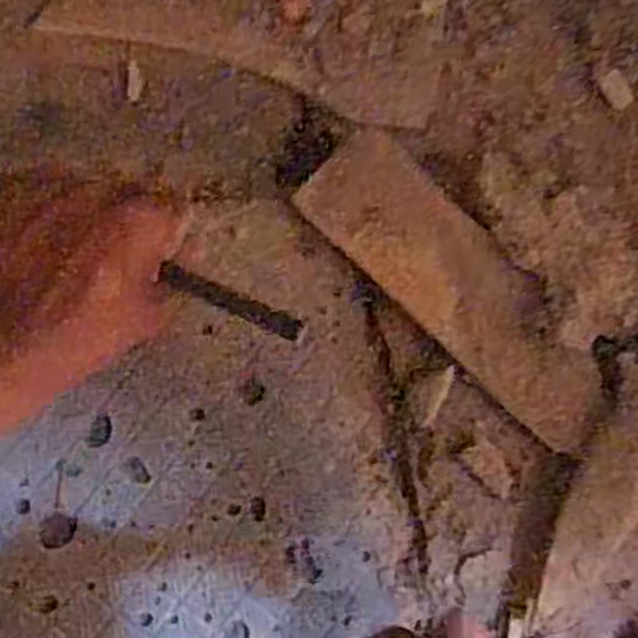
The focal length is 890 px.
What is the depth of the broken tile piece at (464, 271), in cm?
53.5
